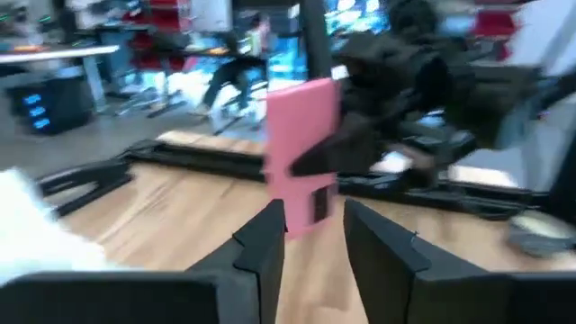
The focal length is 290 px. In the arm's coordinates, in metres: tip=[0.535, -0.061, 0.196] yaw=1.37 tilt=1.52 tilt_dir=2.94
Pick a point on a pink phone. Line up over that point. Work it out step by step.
Pink phone: at (301, 148)
Spot straight below the gripper: below the picture
Error right in the picture: about 0.001 m
Error up in the picture: about 0.147 m
Picture right, in the arm's axes = (cos(yaw), sin(yaw)) = (cos(1.37), sin(1.37)) = (0.199, 0.980)
Picture up, in the arm's axes = (-sin(yaw), cos(yaw)) = (-0.980, 0.199)
Move = error right * picture right + error up * picture up = 0.001 * (0.199, 0.980) + 0.147 * (-0.980, 0.199) = (-0.144, 0.030) m
Goal = tip + move = (0.535, -0.061) + (-0.144, 0.030) = (0.391, -0.031) m
Length of the move = sqrt((-0.144)^2 + 0.030^2) = 0.147 m
Already lined up (within 0.02 m)? 0.147 >= 0.02, so no
